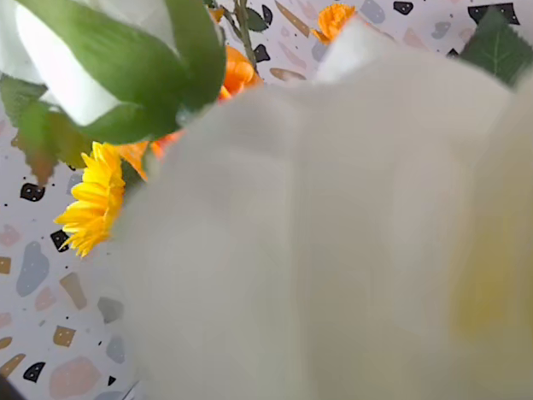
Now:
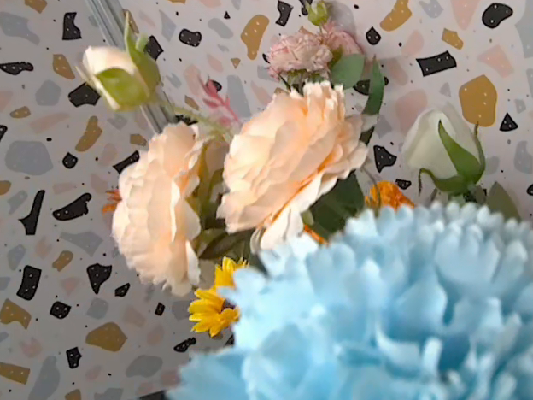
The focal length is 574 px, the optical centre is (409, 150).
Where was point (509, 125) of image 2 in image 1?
out of view
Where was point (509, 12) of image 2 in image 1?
out of view
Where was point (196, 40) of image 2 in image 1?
out of view
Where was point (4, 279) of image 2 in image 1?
out of view
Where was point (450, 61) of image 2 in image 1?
out of view
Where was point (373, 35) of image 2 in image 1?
out of view
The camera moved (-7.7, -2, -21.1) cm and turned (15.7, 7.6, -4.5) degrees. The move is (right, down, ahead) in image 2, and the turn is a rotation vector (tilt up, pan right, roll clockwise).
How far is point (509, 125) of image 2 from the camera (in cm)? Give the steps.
Same point in image 1: out of view, so can't triangulate
Depth by eye: about 72.6 cm
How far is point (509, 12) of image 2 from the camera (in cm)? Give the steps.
Same point in image 1: out of view, so can't triangulate
Depth by eye: about 66.1 cm
